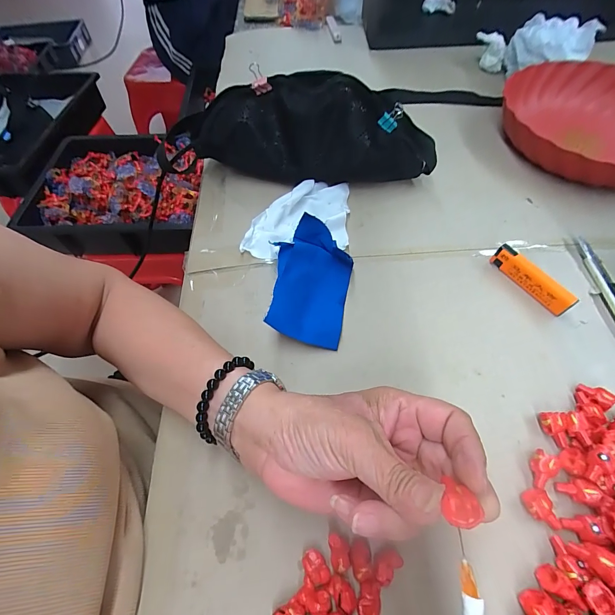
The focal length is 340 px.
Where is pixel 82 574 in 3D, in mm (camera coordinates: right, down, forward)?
(-126, 149, 188)

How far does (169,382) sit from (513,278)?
32.7 centimetres

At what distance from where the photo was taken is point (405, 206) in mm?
400

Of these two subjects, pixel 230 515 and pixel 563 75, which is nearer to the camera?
pixel 230 515

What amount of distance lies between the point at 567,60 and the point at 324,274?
51.8 centimetres

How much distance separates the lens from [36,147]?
0.811 metres

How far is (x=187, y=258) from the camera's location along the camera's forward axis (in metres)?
0.375

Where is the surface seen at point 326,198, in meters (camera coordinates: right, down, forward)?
(0.022, -0.131, 0.403)

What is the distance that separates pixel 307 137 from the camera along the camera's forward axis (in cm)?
38.4

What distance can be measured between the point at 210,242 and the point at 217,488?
246 millimetres

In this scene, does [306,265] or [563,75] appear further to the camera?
[563,75]

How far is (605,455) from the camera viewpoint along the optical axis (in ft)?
0.762

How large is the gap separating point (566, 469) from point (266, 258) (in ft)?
1.007

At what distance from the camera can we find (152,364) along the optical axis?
0.258m

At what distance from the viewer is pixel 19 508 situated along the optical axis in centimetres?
17.3

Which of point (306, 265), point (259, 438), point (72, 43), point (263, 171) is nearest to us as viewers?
point (259, 438)

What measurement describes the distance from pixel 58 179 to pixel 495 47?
850 millimetres

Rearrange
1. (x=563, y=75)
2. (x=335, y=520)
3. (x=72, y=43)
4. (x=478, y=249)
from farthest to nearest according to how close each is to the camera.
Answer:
(x=72, y=43)
(x=563, y=75)
(x=478, y=249)
(x=335, y=520)

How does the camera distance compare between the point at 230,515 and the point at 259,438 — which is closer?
the point at 259,438

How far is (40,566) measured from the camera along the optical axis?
174 mm

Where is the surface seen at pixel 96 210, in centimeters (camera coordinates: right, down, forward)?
(-43.3, -19.9, 69.2)

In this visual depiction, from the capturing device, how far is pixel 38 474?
0.183 meters
